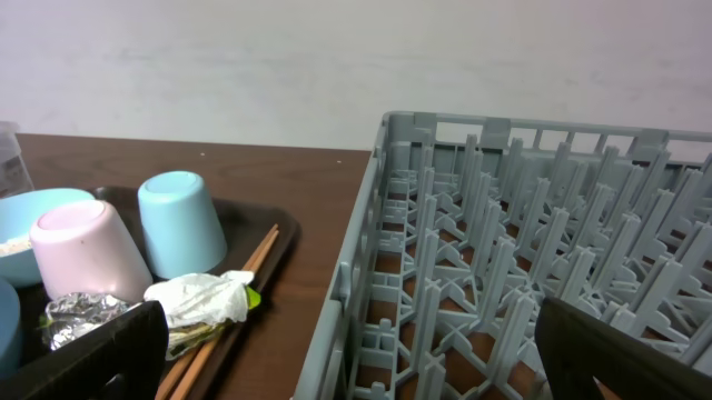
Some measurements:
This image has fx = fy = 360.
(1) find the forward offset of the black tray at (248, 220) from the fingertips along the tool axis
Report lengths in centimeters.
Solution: Still 30.1 centimeters.
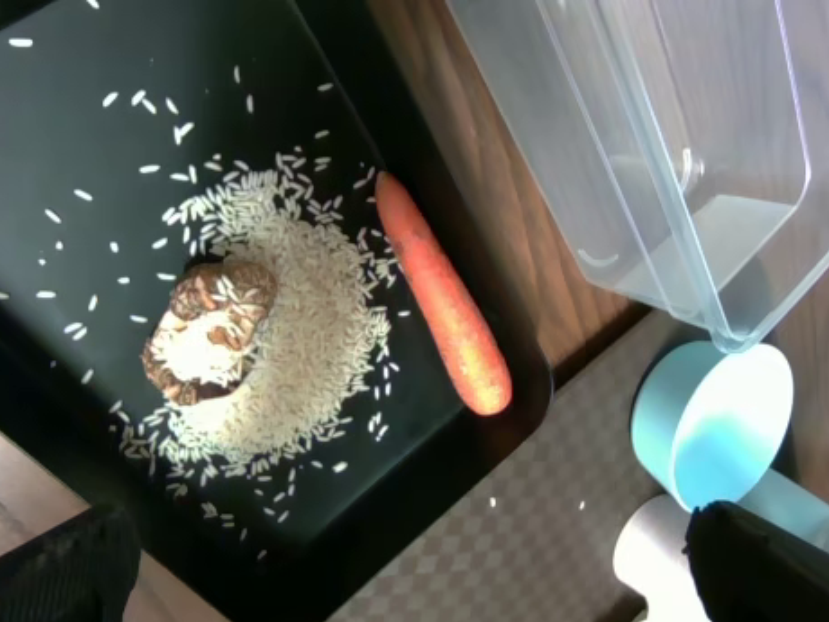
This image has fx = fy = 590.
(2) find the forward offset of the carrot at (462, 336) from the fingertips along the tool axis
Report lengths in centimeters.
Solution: Still 18.4 centimeters.
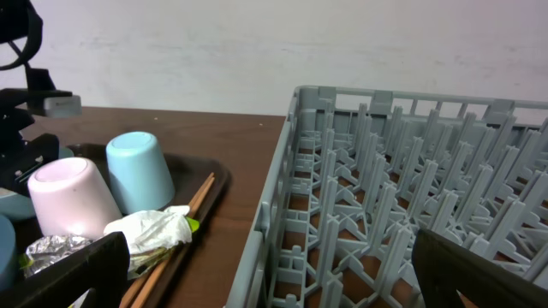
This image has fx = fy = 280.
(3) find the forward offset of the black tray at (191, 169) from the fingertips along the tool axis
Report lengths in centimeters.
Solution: Still 30.1 centimeters.
